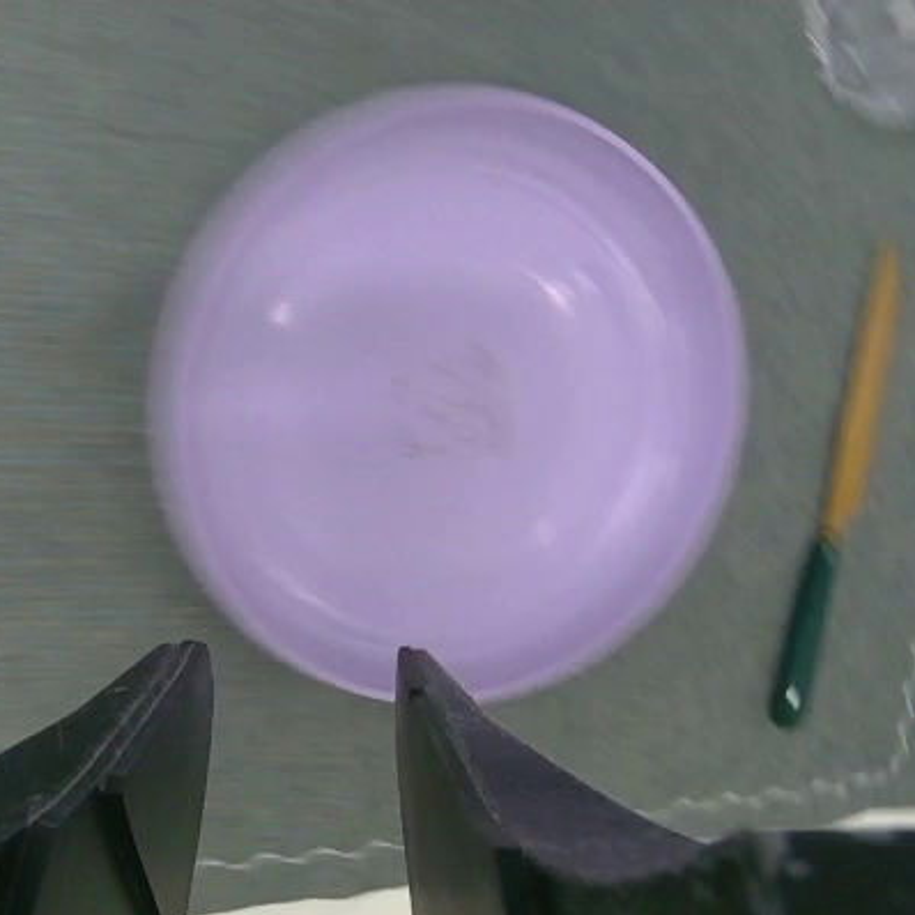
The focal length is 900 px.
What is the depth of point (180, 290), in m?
0.290
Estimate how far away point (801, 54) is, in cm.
31.1
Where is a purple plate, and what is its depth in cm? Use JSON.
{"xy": [447, 403], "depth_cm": 31.5}
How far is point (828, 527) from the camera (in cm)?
36.1
